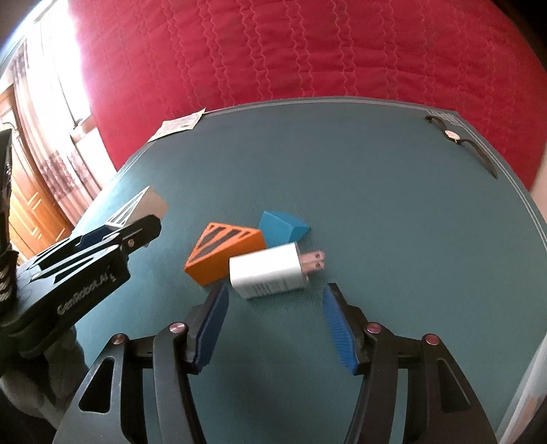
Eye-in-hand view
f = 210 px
Relative to the camera, the spot at <413, 205> sits at a depth of one hundred sixty-seven millimetres.
Checking the spot at <174, 172> against the spot at <442, 154>, the farther from the camera turns out to be the spot at <174, 172>.
From the lens, the spot at <311, 134> is about two hundred seventy-nine millimetres away.
